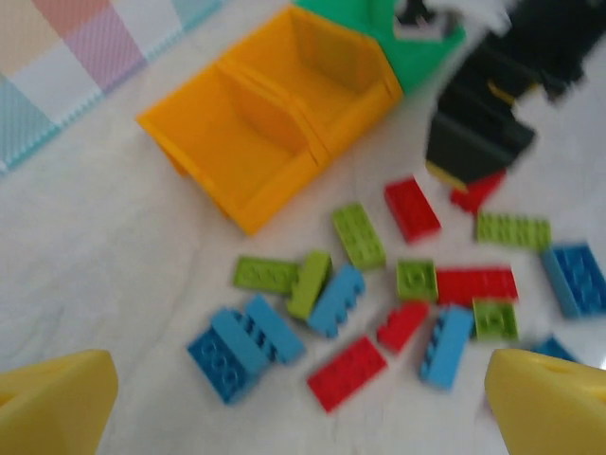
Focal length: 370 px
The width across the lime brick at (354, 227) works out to 3 centimetres.
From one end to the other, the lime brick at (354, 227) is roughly 6 centimetres.
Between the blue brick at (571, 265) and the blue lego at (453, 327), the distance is 12 centimetres.
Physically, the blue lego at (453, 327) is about 6 centimetres in length.
